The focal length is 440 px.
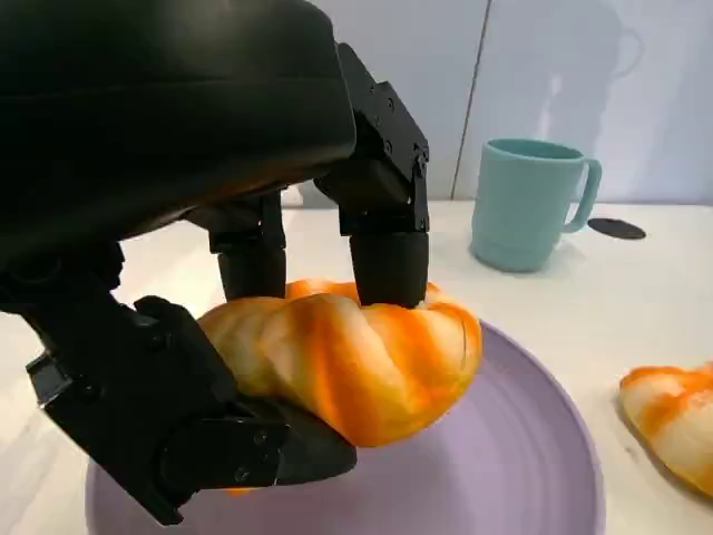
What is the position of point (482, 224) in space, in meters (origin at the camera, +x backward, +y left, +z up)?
(-0.384, -0.105, 0.039)

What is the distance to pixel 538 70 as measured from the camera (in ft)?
1.557

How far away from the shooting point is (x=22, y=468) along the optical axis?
0.187m

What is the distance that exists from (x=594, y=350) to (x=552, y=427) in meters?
0.117

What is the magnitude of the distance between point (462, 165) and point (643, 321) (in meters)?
0.273

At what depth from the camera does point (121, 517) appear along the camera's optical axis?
15.5cm

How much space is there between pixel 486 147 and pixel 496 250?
88 mm

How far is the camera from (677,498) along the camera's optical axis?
19.7 cm

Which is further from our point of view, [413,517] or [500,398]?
[500,398]

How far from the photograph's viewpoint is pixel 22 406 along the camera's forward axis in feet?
0.711

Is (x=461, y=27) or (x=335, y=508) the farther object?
(x=461, y=27)

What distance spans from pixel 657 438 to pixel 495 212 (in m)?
0.206

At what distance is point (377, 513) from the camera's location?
17.9cm

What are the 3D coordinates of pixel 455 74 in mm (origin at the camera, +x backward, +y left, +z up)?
(-463, -98, 207)

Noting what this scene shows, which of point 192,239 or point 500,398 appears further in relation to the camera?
point 192,239

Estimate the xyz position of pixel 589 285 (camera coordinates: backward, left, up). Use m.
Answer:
(-0.376, -0.196, -0.014)

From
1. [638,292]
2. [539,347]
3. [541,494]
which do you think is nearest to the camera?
[541,494]

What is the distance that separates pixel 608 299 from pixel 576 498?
23.1 cm

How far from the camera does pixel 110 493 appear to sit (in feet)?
0.529

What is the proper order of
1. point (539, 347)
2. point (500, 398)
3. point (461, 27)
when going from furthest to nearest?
1. point (461, 27)
2. point (539, 347)
3. point (500, 398)

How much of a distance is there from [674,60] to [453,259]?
0.358 meters

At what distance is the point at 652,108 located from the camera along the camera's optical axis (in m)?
0.512

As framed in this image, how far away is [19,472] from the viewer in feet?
0.608
